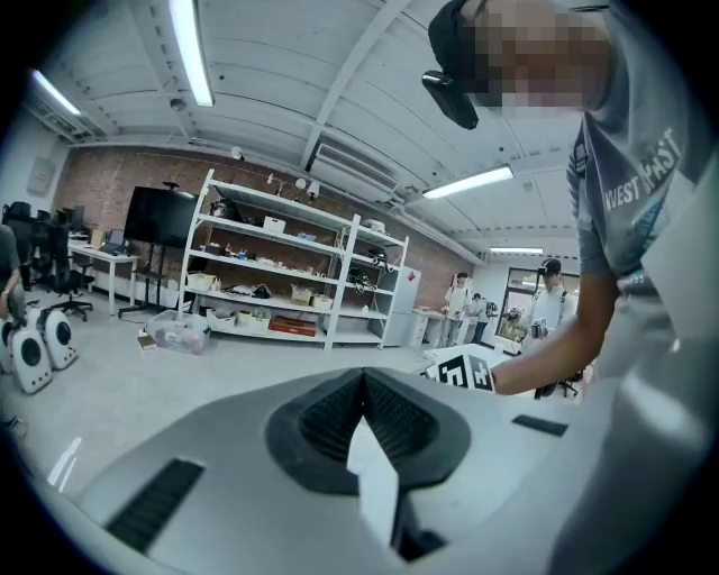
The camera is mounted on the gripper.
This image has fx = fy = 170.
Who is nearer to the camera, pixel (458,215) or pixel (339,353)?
pixel (339,353)

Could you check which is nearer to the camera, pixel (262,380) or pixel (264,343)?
pixel (262,380)

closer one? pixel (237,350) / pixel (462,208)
pixel (237,350)

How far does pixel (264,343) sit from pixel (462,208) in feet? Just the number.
12.9

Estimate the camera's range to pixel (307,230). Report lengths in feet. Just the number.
8.4

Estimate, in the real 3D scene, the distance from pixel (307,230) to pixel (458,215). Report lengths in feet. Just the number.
9.7

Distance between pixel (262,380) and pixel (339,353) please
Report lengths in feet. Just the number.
3.8

